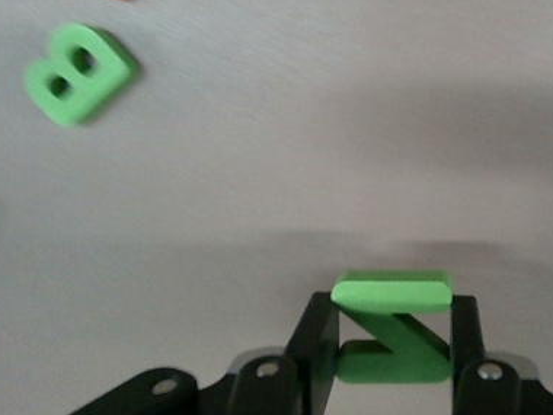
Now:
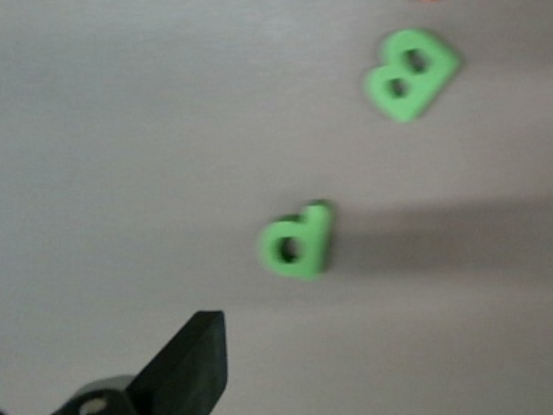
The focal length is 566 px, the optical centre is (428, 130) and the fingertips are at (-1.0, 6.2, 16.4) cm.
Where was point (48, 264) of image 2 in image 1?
out of view
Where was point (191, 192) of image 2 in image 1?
out of view
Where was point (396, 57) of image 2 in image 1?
[60, 52]
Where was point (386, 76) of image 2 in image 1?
[47, 71]
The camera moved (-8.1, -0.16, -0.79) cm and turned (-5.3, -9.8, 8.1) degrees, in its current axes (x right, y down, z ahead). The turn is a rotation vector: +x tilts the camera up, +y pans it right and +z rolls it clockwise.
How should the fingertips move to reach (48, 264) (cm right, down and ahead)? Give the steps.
In image 1: out of view, so can't triangulate
Depth ≈ 24.1 cm
Right of the camera ≈ -16.4 cm
Down from the camera ≈ 5.8 cm
Offset = (right, down, depth) - fingertips = (-16.4, 5.8, 24.1) - (-1.0, 6.2, 16.4) = (-15.4, -0.4, 7.7) cm
Would closing now pinch that exact spot? no
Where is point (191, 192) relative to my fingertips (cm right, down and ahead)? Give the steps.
In image 1: out of view, so can't triangulate
Depth ≈ 23.1 cm
Right of the camera = (x - centre x) * depth / focal length = (191 - 428) * 23.1 / 566 = -9.7 cm
Down from the camera = (y - centre y) * depth / focal length = (192 - 130) * 23.1 / 566 = 2.5 cm
Offset = (right, down, depth) - fingertips = (-9.7, 2.5, 23.1) - (-1.0, 6.2, 16.4) = (-8.7, -3.7, 6.7) cm
Would closing now pinch that exact spot? no
